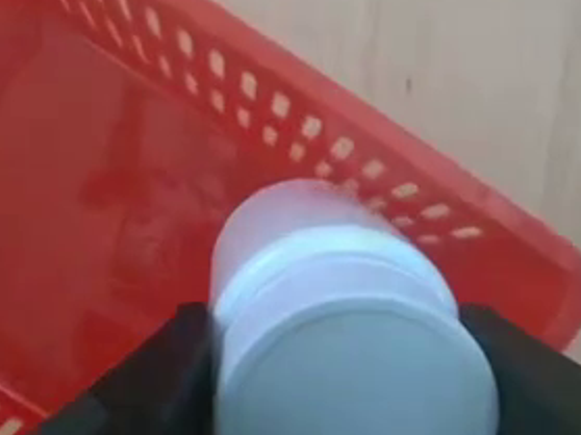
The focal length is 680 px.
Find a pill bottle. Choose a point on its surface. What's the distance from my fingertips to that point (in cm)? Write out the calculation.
Where the fingertips would meet: pixel (324, 358), depth ≈ 10.9 cm
Pill bottle: pixel (346, 388), depth ≈ 7.7 cm
Ahead = object depth − fingertip depth = 7.7 − 10.9 = -3.2 cm
Right of the fingertips ≈ -0.1 cm
Down from the fingertips ≈ -0.2 cm
Straight-line distance = √(ahead² + right² + down²) = √((-3.2)² + (-0.1)² + (-0.2)²) = 3.2 cm
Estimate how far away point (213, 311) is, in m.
0.097
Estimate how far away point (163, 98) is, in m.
0.163
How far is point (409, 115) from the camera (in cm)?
16.3
